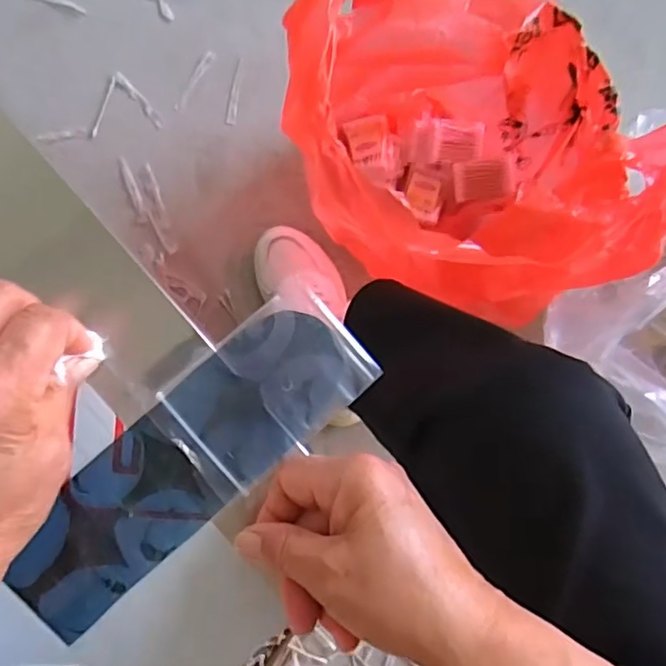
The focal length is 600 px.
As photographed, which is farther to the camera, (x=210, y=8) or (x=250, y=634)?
(x=210, y=8)

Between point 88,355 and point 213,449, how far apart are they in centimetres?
7.5

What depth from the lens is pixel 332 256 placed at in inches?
30.21

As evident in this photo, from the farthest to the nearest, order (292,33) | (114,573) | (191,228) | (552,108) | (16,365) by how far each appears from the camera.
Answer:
(191,228)
(552,108)
(292,33)
(114,573)
(16,365)

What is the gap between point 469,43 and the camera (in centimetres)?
53.9

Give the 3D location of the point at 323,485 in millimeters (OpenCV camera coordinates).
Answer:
(-4, 68, 270)

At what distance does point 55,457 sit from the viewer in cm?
24.7

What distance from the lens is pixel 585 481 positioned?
0.283 metres

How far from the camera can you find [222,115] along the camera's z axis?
30.38 inches

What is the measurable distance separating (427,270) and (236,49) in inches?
15.65

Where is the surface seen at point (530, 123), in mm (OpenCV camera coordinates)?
(220, -232, 662)

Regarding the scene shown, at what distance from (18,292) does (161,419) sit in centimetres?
8.7

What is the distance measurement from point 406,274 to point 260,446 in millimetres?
389

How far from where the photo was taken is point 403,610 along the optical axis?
23.7 cm

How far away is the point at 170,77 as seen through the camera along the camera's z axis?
0.767m

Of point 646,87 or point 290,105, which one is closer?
point 290,105

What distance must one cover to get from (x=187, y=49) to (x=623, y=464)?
28.24 inches

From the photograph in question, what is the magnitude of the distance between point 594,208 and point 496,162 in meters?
0.211

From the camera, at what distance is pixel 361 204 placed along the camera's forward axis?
50.8cm

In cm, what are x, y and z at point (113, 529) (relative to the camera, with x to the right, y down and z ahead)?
(-10.8, 9.6, 29.7)

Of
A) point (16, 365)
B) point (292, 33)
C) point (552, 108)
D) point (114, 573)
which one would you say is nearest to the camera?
point (16, 365)

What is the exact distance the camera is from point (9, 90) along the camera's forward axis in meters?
0.728

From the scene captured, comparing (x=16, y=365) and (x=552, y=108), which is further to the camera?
(x=552, y=108)
